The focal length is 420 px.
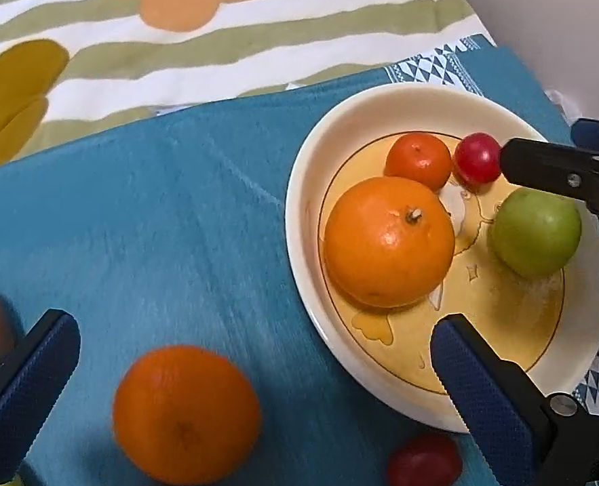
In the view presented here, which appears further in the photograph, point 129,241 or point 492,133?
point 492,133

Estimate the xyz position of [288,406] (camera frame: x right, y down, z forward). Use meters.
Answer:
(-0.004, 0.075, 0.182)

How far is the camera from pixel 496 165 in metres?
0.23

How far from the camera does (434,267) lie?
17.2cm

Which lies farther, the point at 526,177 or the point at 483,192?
the point at 483,192

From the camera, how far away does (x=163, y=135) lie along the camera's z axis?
0.23 metres

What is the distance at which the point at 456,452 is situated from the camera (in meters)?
0.16

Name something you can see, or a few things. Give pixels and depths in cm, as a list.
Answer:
- plate [308, 215]: 19.6 cm

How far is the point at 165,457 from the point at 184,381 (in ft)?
0.10

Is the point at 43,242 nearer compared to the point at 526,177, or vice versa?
the point at 526,177

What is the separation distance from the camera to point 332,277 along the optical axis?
7.91 inches

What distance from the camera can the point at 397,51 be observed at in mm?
554

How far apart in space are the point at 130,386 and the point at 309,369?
3.33 inches

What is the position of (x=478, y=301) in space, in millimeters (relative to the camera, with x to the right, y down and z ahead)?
(98, 34, 213)

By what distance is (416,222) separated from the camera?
6.61 inches

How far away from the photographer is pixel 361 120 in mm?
228

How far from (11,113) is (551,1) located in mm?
948

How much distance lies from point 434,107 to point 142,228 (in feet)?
0.61
